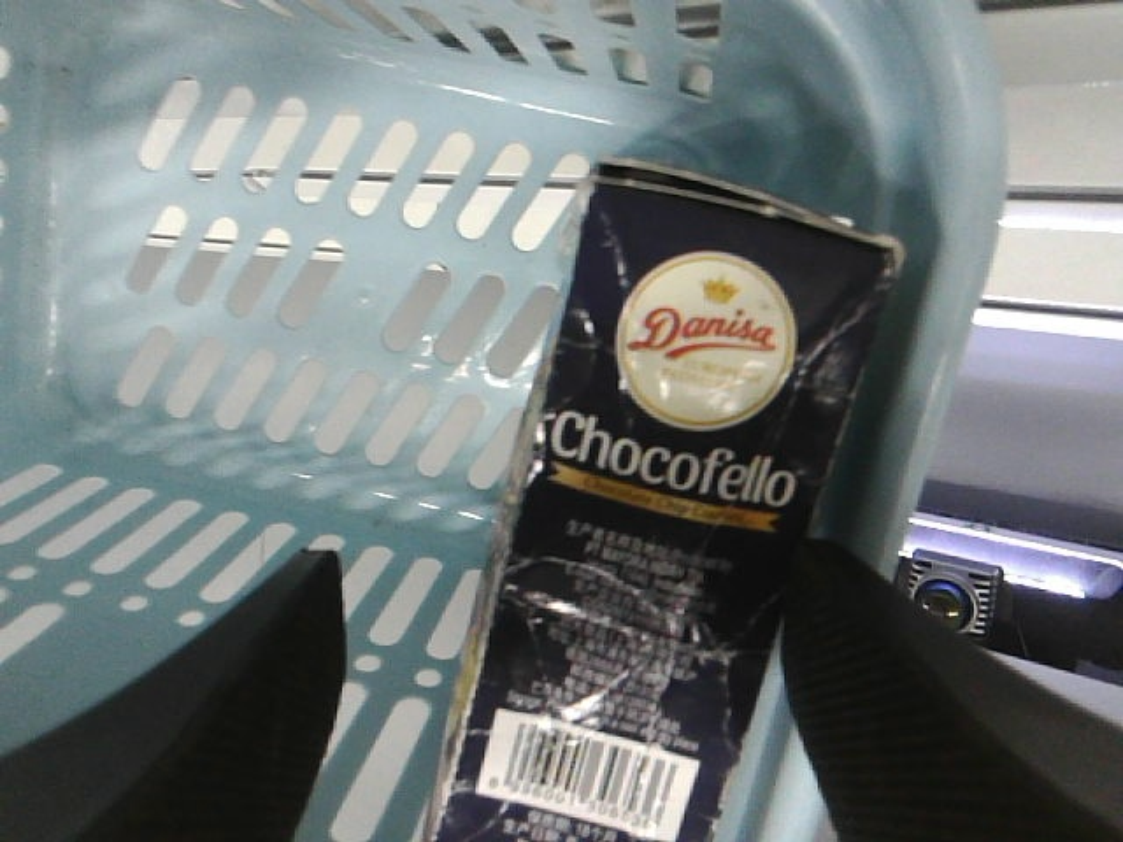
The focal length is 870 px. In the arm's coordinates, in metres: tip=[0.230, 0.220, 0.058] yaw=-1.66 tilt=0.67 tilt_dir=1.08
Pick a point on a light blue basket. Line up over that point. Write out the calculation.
Light blue basket: at (283, 255)
Spot straight below the gripper: (572, 600)
Error right in the picture ≈ -0.173 m
Error up in the picture ≈ 0.052 m
Picture right, in the arm's axes = (cos(yaw), sin(yaw)) = (cos(-1.66), sin(-1.66)) = (-0.089, -0.996)
Picture up, in the arm's axes = (-sin(yaw), cos(yaw)) = (0.996, -0.089)
Move = error right * picture right + error up * picture up = -0.173 * (-0.089, -0.996) + 0.052 * (0.996, -0.089) = (0.067, 0.168) m
Goal = tip + move = (0.230, 0.220) + (0.067, 0.168) = (0.297, 0.388) m
Length of the move = sqrt(0.067^2 + 0.168^2) = 0.181 m
Lined up to begin with (within 0.02 m)? 0.181 >= 0.02, so no
